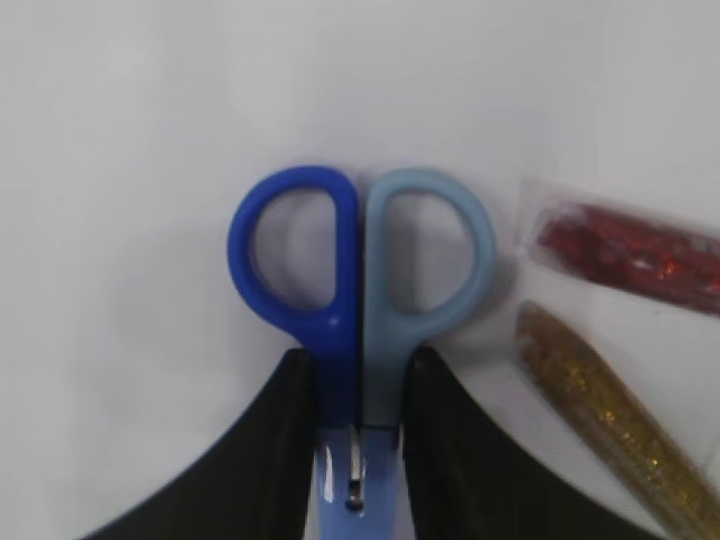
What's the range from the camera to the blue scissors at pixel (x=360, y=259)?
A: 5.2 centimeters B: 11.2 centimeters C: 24.0 centimeters
B
Estimate, in the real 3D scene, the distance from point (x=11, y=124) to the blue scissors at pixel (x=360, y=259).
A: 15.0 centimeters B: 10.7 centimeters C: 5.4 centimeters D: 7.6 centimeters
D
the depth at point (x=102, y=197)?
A: 11.7 centimeters B: 6.7 centimeters
A
In this photo, does point (x=476, y=138) lie less than 15 centimeters from the point the shot was taken from?
A: Yes B: No
A
